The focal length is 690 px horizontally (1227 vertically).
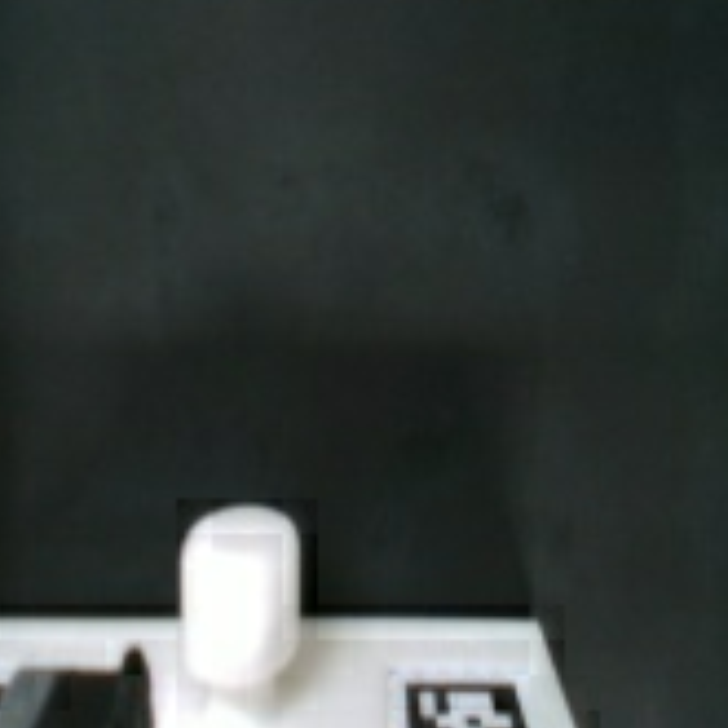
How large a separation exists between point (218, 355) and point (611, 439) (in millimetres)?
79

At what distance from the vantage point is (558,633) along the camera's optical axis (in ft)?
0.473

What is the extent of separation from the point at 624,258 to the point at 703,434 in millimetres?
27

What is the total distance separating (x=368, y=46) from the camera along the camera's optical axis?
13.2 cm

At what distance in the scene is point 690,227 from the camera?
135 millimetres

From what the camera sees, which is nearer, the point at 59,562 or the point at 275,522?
the point at 275,522

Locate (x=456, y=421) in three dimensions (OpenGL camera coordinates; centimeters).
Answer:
(1.9, -0.7, -14.0)

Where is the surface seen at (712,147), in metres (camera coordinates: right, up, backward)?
(0.068, 0.024, -0.133)

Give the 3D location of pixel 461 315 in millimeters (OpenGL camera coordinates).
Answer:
(19, 5, -137)

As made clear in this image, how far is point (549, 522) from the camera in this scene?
142 mm

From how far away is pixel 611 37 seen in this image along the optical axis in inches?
5.17

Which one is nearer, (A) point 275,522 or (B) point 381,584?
(A) point 275,522

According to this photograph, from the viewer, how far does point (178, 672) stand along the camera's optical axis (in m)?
0.130

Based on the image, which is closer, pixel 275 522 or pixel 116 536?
pixel 275 522

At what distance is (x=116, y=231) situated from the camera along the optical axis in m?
0.137

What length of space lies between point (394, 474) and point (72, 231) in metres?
0.068

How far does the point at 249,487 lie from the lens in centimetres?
14.2

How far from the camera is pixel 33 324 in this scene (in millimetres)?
139

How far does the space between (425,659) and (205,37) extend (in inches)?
3.06

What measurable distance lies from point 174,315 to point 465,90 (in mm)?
62
